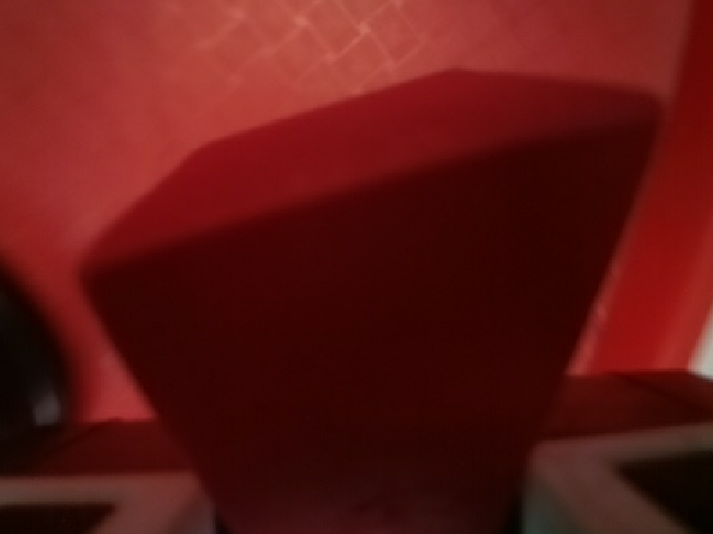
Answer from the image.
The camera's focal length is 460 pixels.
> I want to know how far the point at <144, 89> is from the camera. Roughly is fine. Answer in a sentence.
The range from the camera to the point at <144, 89> is 3 in.
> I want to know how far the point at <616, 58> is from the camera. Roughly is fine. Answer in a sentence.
The range from the camera to the point at <616, 58> is 4 in.
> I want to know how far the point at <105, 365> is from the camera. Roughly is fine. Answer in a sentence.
The range from the camera to the point at <105, 365> is 4 in.
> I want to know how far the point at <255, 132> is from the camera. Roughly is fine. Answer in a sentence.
The range from the camera to the point at <255, 132> is 4 in.
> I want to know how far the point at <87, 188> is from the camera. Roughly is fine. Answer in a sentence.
The range from the camera to the point at <87, 188> is 4 in.
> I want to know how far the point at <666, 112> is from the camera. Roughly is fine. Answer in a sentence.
The range from the camera to the point at <666, 112> is 4 in.
